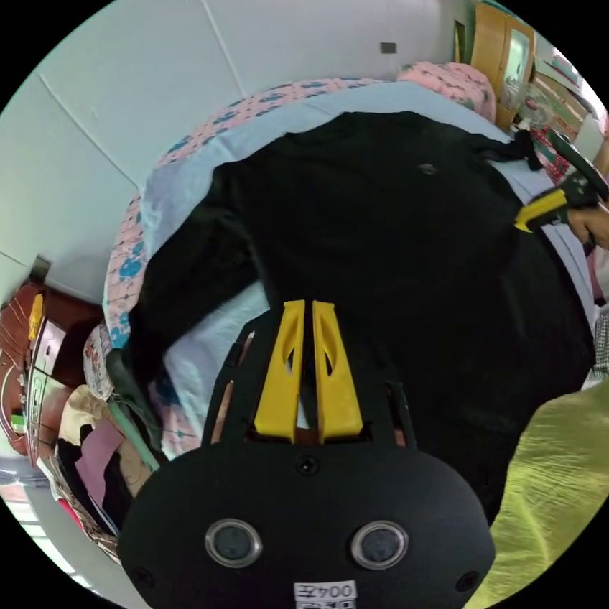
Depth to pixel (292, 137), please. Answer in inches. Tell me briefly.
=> From where the picture was taken, pixel (292, 137) is about 16.5 inches away.
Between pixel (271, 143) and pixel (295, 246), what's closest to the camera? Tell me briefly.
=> Weighing pixel (271, 143) against pixel (295, 246) for camera distance, the nearer is pixel (295, 246).
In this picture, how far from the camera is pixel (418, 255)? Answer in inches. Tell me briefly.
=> Along the camera's viewing axis, pixel (418, 255) is 11.5 inches out.
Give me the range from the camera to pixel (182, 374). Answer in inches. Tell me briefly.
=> Pixel (182, 374) has a depth from the camera of 11.5 inches.
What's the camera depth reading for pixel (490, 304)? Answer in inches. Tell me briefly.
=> Pixel (490, 304) appears at a camera distance of 10.0 inches.
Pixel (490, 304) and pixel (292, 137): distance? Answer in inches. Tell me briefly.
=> Pixel (490, 304) and pixel (292, 137) sit about 22.5 inches from each other.
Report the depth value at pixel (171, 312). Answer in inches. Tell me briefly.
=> From the lens, pixel (171, 312) is about 12.5 inches away.
